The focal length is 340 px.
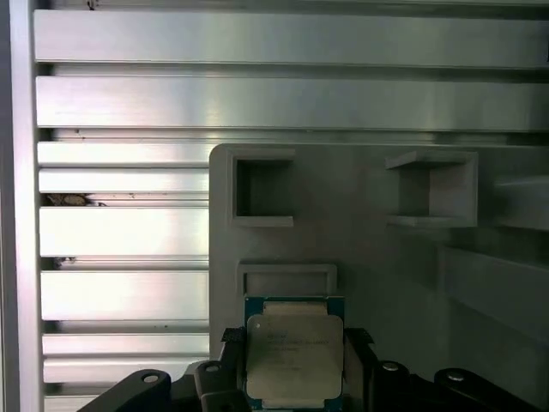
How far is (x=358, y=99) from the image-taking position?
0.21m

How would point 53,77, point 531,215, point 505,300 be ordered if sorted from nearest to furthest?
point 505,300 → point 531,215 → point 53,77

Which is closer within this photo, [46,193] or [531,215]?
[531,215]

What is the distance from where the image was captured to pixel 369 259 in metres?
0.21

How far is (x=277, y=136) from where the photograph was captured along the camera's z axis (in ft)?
0.69

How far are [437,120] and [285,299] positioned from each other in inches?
5.94

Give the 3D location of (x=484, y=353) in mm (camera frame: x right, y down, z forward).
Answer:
(133, 91, 213)

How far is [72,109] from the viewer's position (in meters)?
0.21

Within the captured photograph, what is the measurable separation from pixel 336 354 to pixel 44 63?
0.768ft

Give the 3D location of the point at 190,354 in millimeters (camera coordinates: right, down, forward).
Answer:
(-53, 91, 214)

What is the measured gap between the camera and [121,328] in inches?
8.38

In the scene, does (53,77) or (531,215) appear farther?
(53,77)

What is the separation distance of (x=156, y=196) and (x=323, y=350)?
0.13 m

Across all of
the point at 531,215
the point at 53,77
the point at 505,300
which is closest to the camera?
the point at 505,300

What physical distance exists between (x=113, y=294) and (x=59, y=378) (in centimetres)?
6.4

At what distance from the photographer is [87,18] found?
20.4cm

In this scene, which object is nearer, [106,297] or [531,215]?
[531,215]

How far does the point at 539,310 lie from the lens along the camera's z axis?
0.13 meters

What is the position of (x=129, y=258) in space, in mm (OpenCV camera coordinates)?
(-91, 30, 211)

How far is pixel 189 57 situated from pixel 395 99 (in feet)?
0.43

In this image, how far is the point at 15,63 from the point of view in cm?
20.3

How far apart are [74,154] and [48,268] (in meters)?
0.07

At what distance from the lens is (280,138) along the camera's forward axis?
0.21 meters
